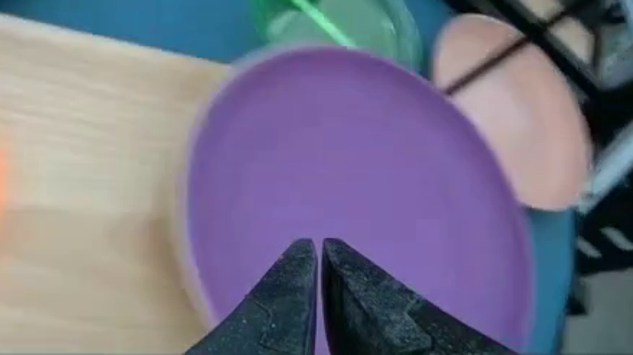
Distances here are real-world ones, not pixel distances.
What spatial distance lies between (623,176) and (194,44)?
52.9 centimetres

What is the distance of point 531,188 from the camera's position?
43.2cm

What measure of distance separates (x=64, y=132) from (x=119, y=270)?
0.068 meters

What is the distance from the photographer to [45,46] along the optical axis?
0.700ft

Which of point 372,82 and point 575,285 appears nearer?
point 372,82

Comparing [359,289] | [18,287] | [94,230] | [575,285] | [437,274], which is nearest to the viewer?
[359,289]

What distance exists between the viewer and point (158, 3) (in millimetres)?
306

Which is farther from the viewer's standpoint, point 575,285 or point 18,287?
point 575,285

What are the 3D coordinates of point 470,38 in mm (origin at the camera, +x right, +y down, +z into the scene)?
(144, -132, 455)

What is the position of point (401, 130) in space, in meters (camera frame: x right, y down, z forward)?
(0.048, -0.027, 0.272)

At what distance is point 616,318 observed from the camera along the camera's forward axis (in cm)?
155.0

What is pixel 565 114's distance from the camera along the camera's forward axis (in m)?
0.496

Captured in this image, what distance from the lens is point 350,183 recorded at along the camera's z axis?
0.858 feet

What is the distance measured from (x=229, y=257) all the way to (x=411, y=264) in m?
0.104

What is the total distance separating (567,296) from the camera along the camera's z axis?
422 mm

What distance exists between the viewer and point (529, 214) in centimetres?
43.3

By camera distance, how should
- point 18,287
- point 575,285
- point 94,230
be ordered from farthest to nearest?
point 575,285, point 94,230, point 18,287

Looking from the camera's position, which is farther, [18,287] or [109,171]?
[109,171]

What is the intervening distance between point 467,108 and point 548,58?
0.189 meters

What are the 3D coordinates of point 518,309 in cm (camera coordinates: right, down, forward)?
(10.6, 7.0, 25.4)

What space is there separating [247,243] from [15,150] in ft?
0.359

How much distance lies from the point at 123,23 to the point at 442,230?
0.231m

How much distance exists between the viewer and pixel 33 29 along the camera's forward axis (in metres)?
0.213
